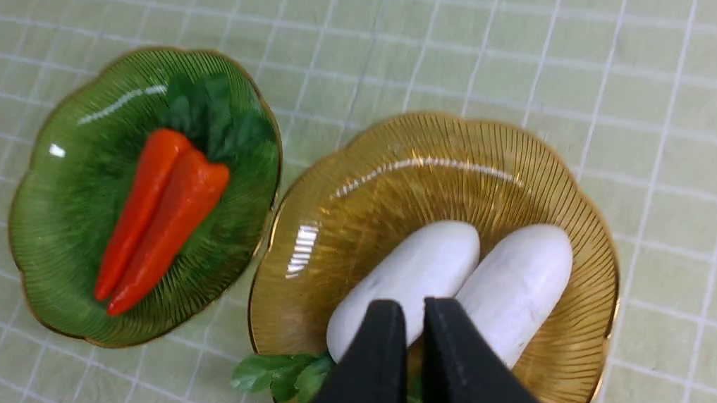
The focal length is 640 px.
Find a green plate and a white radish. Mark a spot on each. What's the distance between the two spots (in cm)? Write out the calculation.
Green plate: pixel (77, 180), depth ≈ 56.0 cm
White radish: pixel (513, 289), depth ≈ 38.3 cm
Gap across the image ≈ 35.2 cm
Depth gap = 56.0 - 38.3 = 17.7 cm
Distance = sqrt(gap across the image^2 + depth gap^2) = sqrt(35.2^2 + 17.7^2) = 39.4 cm
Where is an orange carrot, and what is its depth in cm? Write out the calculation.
Pixel: (168, 143)
Opposite edges: (99, 271), (176, 131)
Apparent size = sqrt((176 - 99)^2 + (271 - 131)^2) = 160 px
Actual size ≈ 12.9 cm
Distance = focal length * actual size / apparent size = 640 * 12.9 / 160 = 51.6 cm
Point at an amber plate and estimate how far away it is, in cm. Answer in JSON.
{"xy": [431, 168], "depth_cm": 45.3}
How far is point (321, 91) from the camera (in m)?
0.529
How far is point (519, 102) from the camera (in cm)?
47.6
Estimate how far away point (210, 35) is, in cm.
58.2
